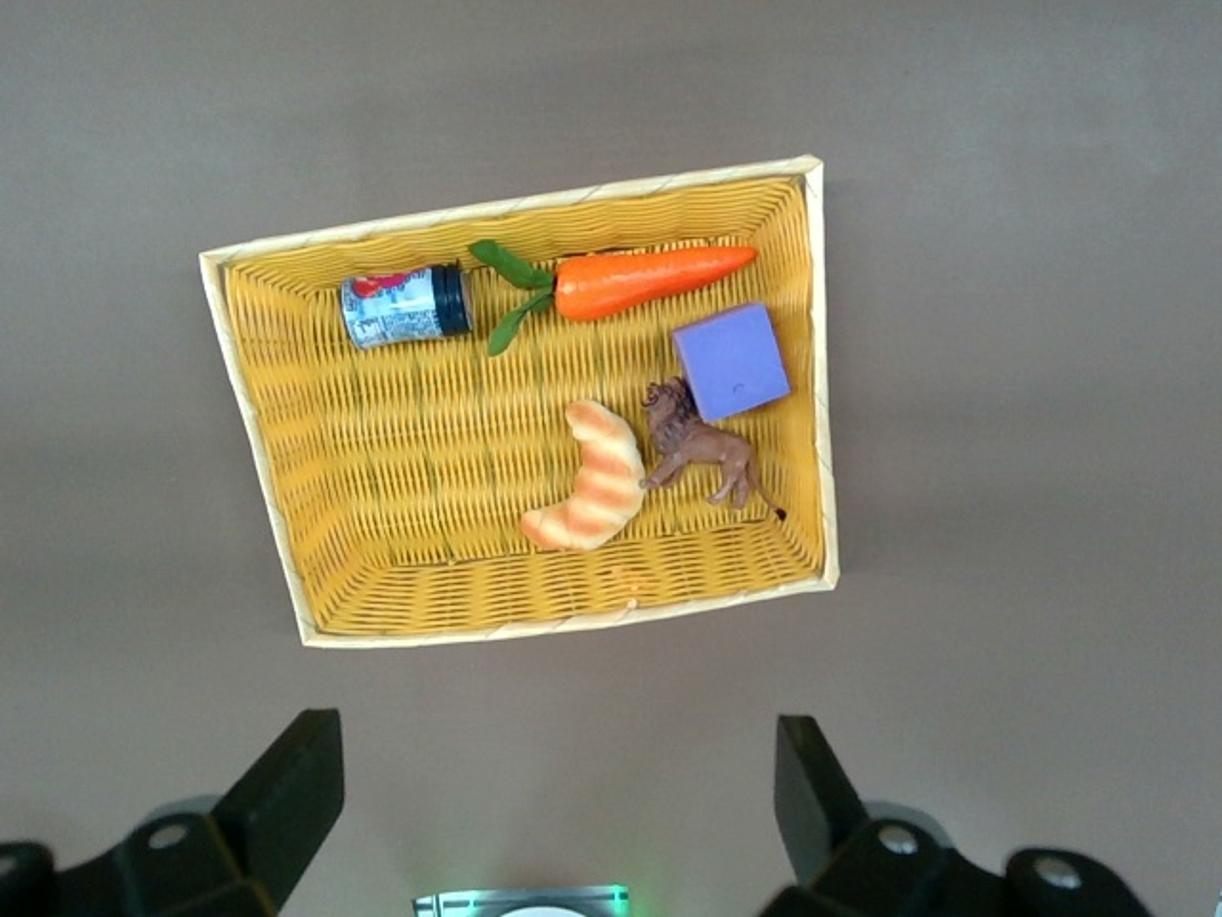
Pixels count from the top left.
Query: Tell me which is wider in reality: the yellow basket located at <405, 457> or the purple cube located at <728, 348>.
Result: yellow basket
Query: the spot where the purple cube located at <728, 348> is: what camera-relative move (left/right, up/down, forward/back) gets the croissant located at <608, 495> there? Measure in cm.
Result: 7.8 right / 9.7 up / 4.6 back
Query: Horizontal direction for moving the purple cube located at <728, 348> to the yellow basket located at <405, 457>? (left/right)
Result: left
